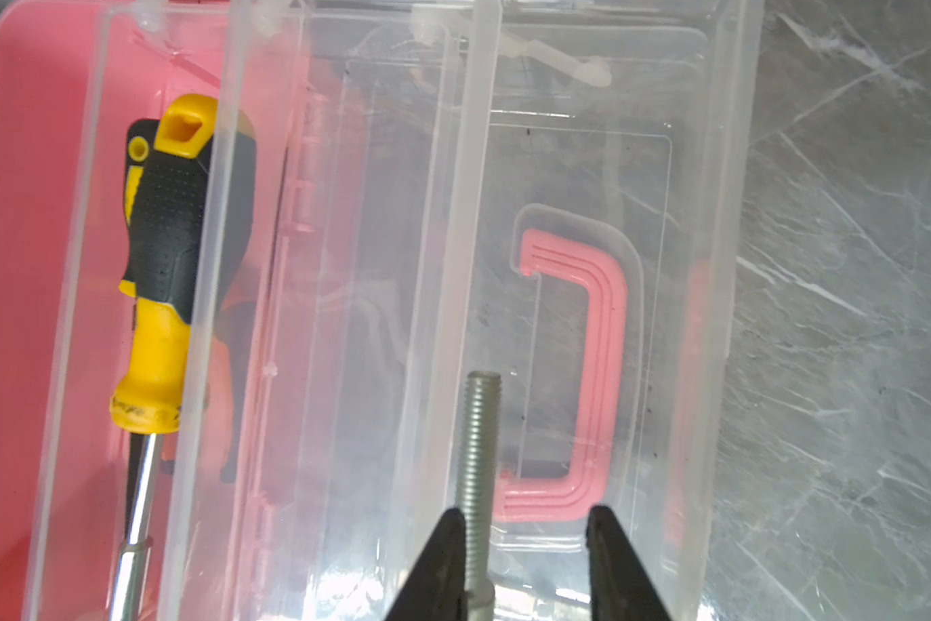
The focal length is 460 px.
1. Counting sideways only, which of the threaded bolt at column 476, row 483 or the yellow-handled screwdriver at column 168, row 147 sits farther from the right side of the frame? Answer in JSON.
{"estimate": "the yellow-handled screwdriver"}
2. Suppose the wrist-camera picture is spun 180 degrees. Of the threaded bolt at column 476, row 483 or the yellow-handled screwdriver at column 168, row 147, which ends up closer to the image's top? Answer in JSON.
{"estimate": "the threaded bolt"}
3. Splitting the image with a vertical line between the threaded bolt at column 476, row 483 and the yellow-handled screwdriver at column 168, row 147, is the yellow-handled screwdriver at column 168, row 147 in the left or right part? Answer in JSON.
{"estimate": "left"}
